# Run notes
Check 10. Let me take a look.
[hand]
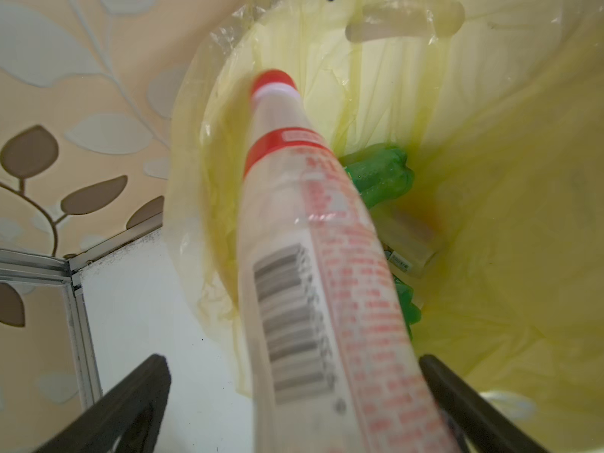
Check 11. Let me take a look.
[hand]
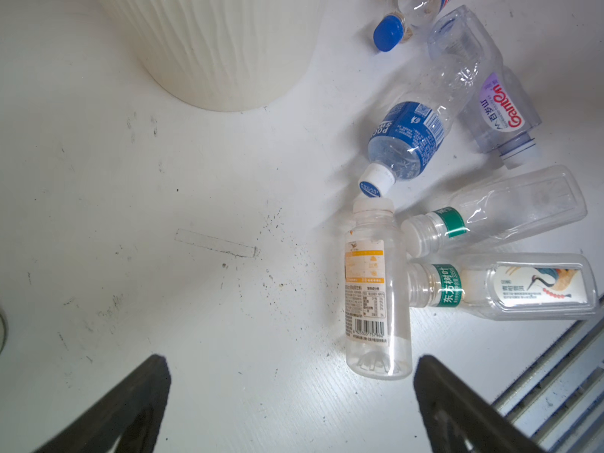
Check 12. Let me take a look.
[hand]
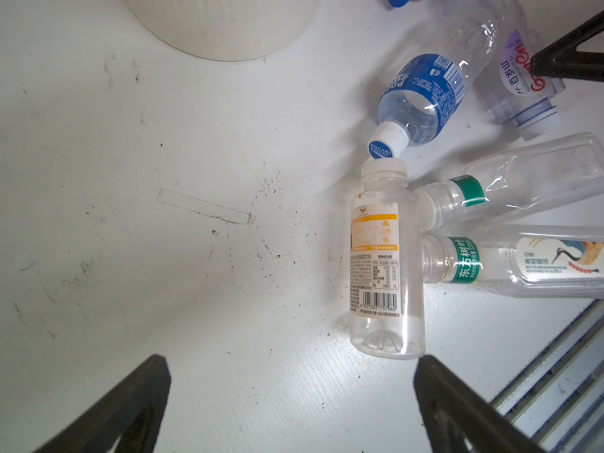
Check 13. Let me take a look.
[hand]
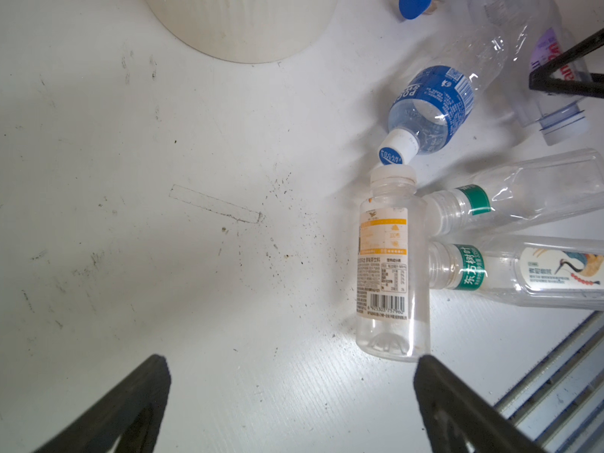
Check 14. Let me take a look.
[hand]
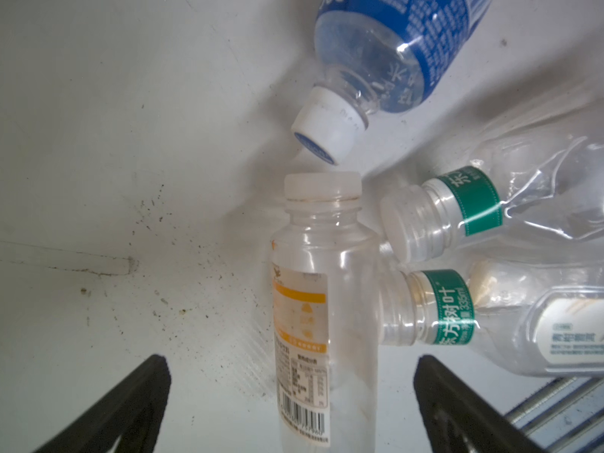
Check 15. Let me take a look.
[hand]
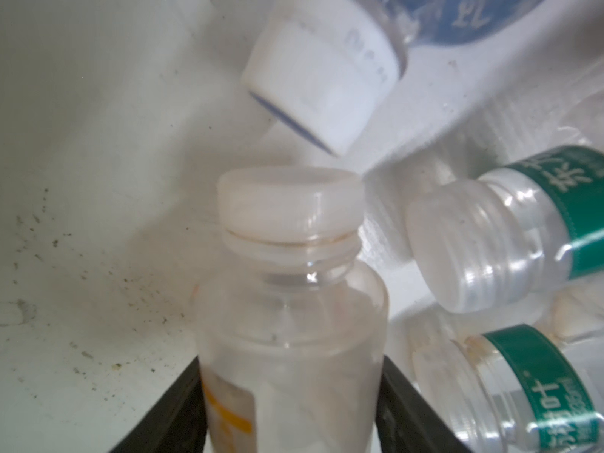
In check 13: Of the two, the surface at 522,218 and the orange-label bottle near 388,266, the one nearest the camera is the orange-label bottle near 388,266.
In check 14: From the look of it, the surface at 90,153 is 14.2 cm from the camera.
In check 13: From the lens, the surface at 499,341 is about 26.6 cm away.
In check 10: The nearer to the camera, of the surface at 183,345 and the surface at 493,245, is the surface at 493,245.
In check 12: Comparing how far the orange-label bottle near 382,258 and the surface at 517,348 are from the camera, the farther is the surface at 517,348.
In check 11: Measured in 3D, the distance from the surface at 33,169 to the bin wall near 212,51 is 22.8 cm.
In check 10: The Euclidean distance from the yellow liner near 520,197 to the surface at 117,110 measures 42.2 cm.
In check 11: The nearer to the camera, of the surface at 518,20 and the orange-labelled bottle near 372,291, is the orange-labelled bottle near 372,291.
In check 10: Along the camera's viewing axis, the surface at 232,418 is 36.2 cm out.
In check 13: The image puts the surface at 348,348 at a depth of 23.6 cm.
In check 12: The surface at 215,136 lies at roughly 24.3 cm from the camera.
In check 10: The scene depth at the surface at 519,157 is 22.6 cm.
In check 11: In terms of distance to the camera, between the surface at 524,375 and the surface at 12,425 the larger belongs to the surface at 524,375.
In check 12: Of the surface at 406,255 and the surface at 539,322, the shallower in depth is the surface at 406,255.
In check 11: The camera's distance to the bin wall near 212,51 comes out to 20.6 cm.
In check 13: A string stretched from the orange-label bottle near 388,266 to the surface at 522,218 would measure 14.1 cm.
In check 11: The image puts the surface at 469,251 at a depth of 27.0 cm.
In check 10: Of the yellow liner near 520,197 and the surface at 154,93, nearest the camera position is the yellow liner near 520,197.
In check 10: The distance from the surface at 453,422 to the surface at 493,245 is 24.5 cm.
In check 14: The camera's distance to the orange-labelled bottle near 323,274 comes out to 11.2 cm.
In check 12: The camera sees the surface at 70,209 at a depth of 21.2 cm.
